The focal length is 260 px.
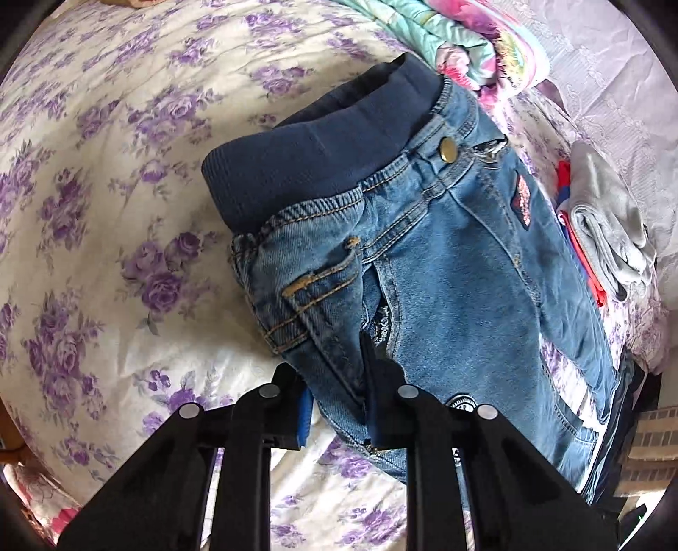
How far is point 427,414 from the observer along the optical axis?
0.06m

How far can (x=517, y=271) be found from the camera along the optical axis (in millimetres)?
157

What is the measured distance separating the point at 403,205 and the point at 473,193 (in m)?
0.06

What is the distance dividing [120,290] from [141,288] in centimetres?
1.3

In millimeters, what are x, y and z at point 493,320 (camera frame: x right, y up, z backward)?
(106, -29, -153)

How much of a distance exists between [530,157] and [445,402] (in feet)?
1.14

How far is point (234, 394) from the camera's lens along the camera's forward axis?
0.11 meters

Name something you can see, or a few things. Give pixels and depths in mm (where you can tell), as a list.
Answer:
- dark navy ribbed waistband (314, 148): 103 mm
- purple-flowered sheet (106, 212)

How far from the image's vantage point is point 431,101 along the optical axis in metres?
0.14

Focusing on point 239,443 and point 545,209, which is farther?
point 545,209

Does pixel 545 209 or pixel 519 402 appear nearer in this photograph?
pixel 519 402

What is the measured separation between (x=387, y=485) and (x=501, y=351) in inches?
4.77

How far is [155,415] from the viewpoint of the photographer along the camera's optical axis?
0.290 feet

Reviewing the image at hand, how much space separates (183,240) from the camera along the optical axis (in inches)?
4.41

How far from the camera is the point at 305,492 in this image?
0.369ft

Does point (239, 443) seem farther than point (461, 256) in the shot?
No

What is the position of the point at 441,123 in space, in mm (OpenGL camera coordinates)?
(68, 102, -139)

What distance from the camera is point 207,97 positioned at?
0.13m
